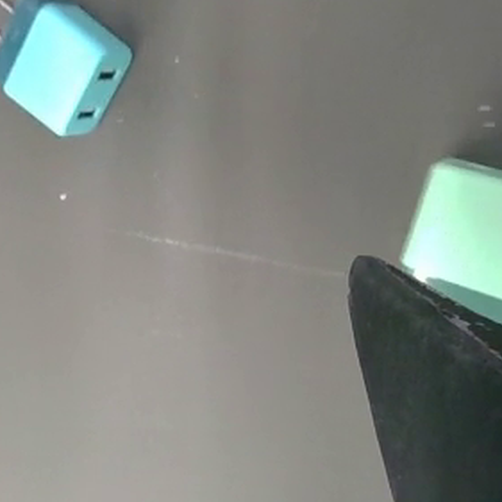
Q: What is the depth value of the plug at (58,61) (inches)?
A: 10
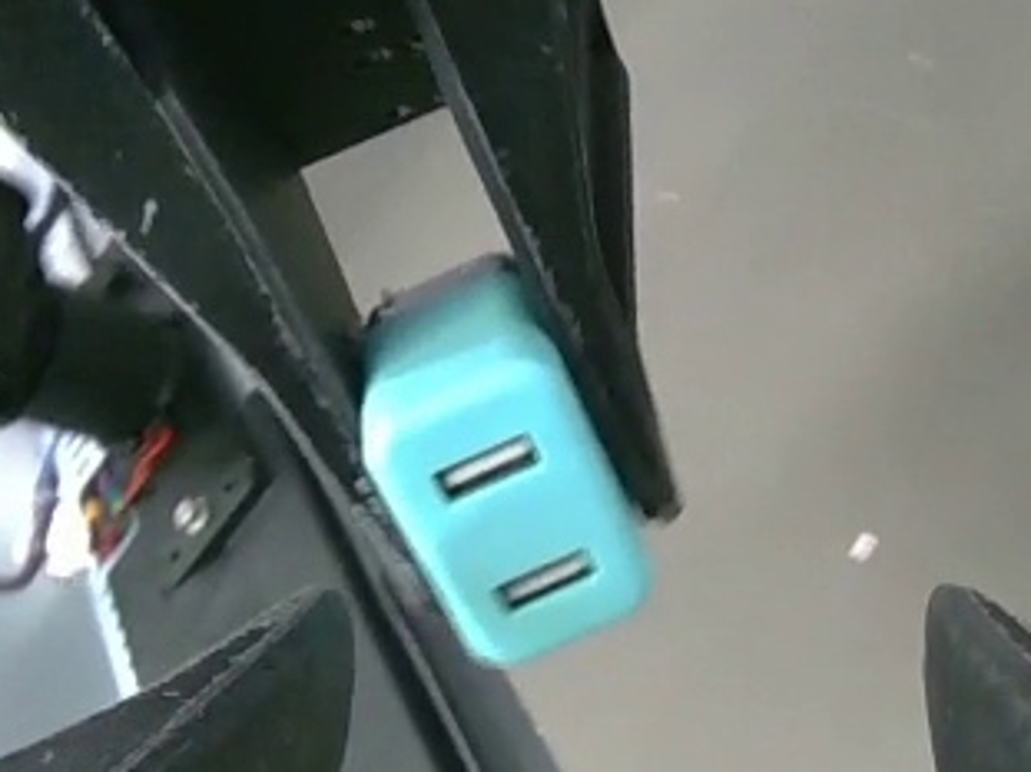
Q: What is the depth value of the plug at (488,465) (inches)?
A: 6
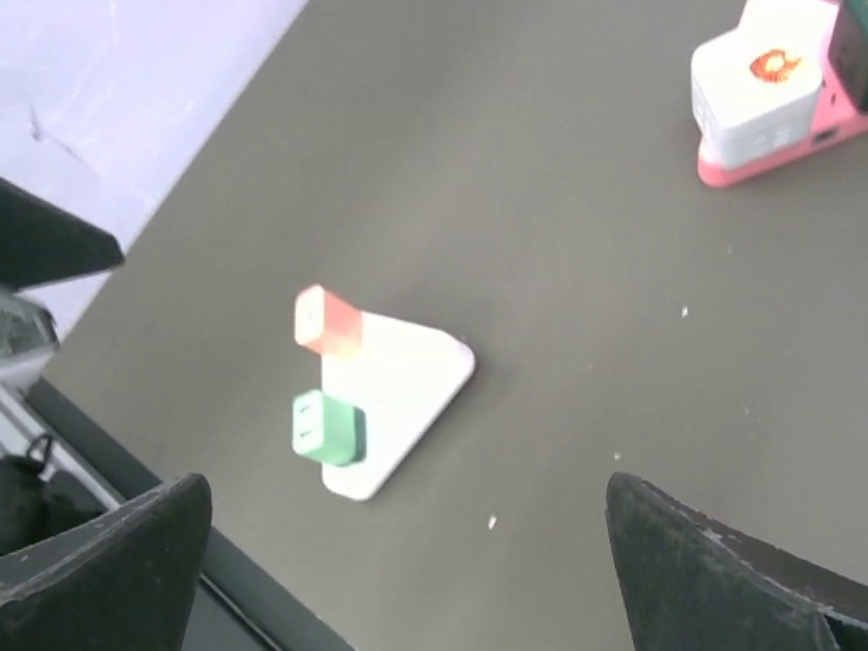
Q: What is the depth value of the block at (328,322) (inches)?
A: 18
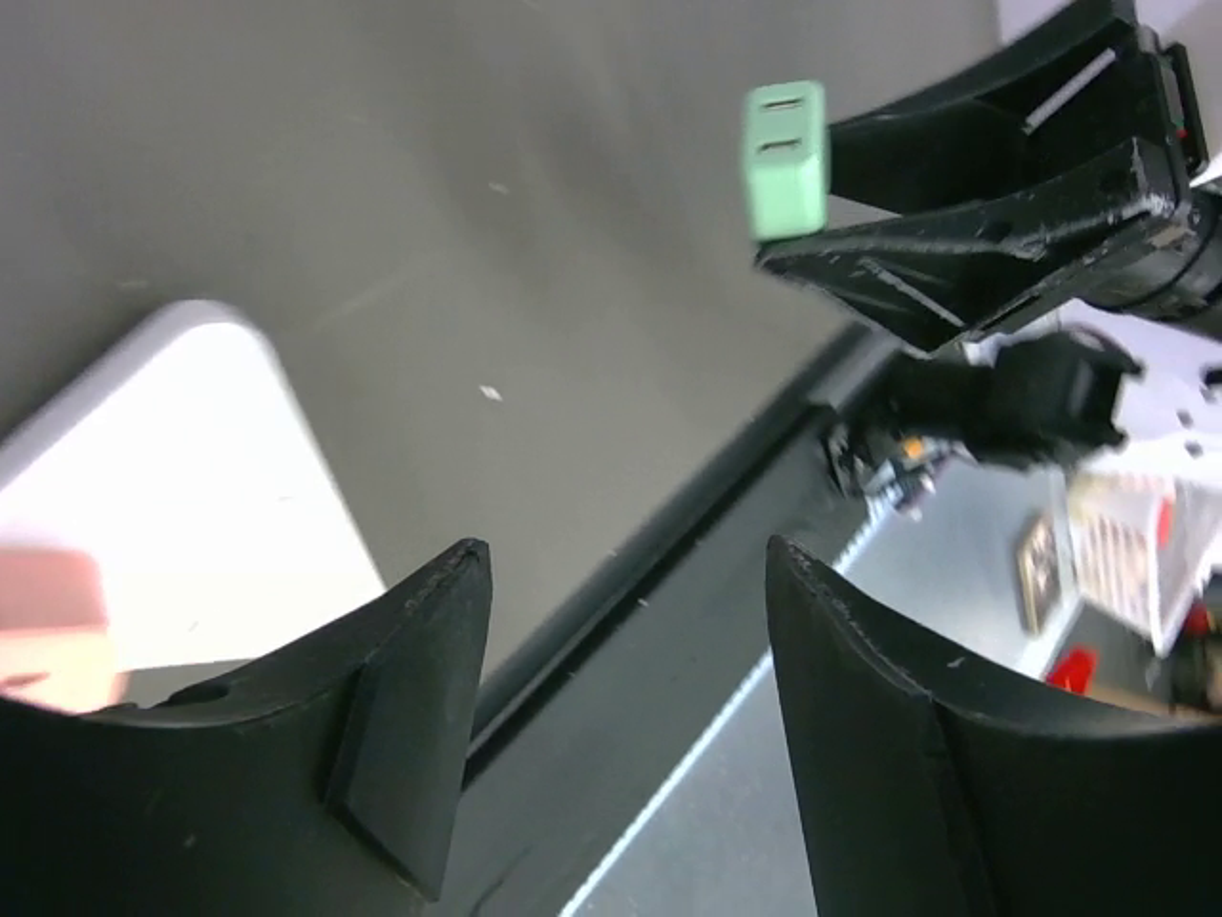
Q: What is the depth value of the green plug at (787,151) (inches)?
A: 9
